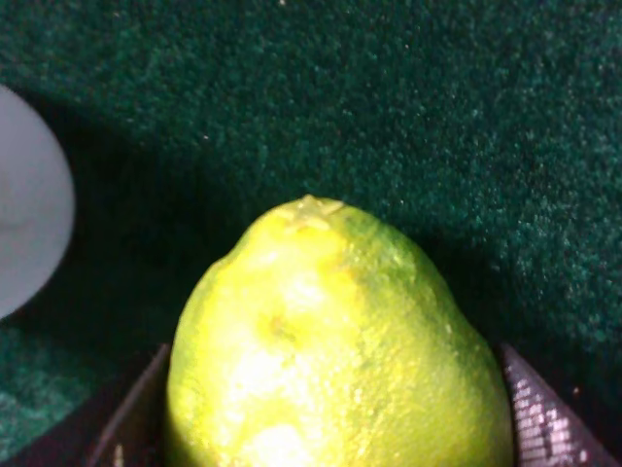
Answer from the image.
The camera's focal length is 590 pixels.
**Which object, point <230, 345> or point <582, 225>, has more distance to the camera?**
Point <582, 225> is farther.

**Report the depth value at point <319, 62>.**
Depth: 0.154 metres.

**distance point <582, 225> and the fruit at pixel <335, 350>**
0.097 metres or so.

**Camera distance of the fruit at pixel <335, 350>?**
About 0.085 metres.

